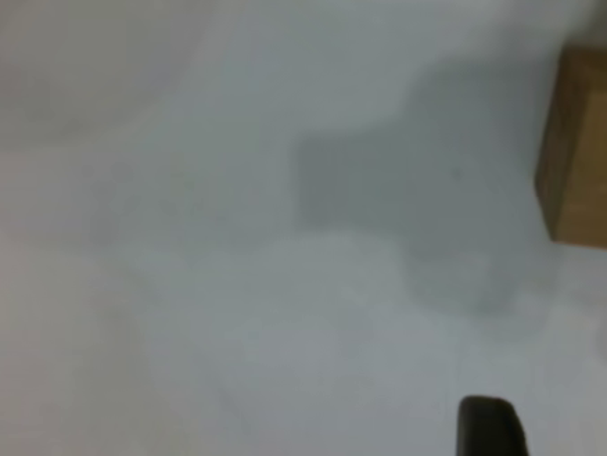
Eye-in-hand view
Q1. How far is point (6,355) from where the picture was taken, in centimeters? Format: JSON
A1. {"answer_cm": 22.2}

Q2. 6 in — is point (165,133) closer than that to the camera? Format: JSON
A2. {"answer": false}

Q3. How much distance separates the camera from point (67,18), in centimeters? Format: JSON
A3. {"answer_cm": 18.2}

